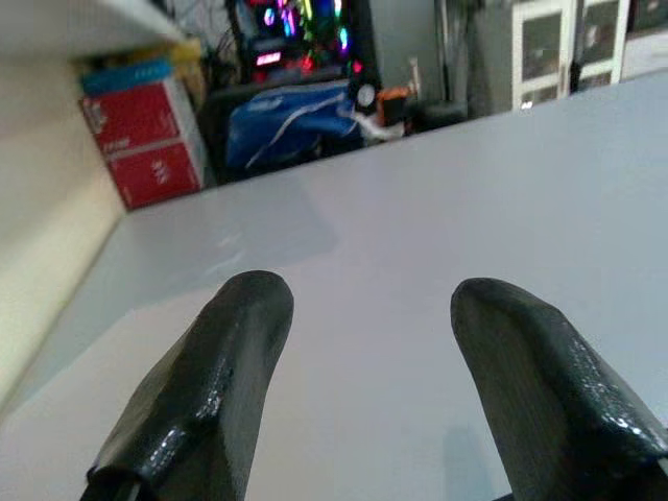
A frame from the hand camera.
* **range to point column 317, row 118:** 876 millimetres.
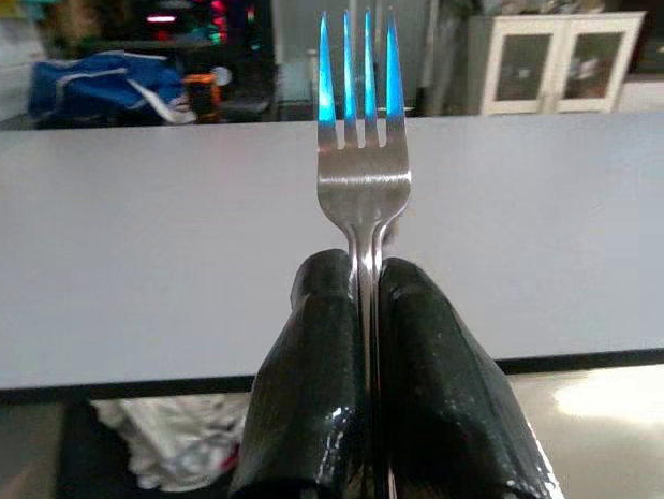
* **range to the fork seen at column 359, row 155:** 122 millimetres.
